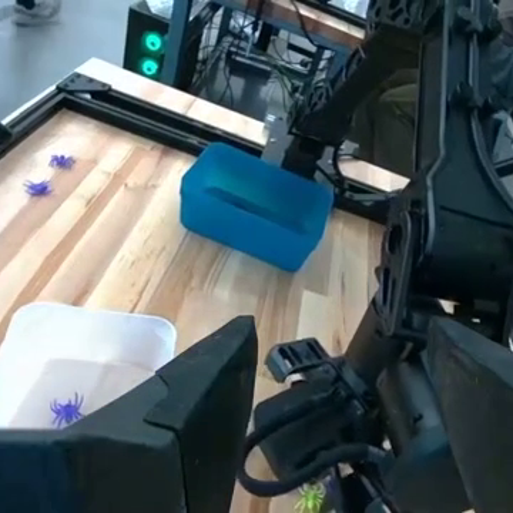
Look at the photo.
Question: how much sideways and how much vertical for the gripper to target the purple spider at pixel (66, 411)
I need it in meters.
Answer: left: 0.211, down: 0.194

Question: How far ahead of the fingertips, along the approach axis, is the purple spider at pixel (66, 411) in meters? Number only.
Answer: 0.221

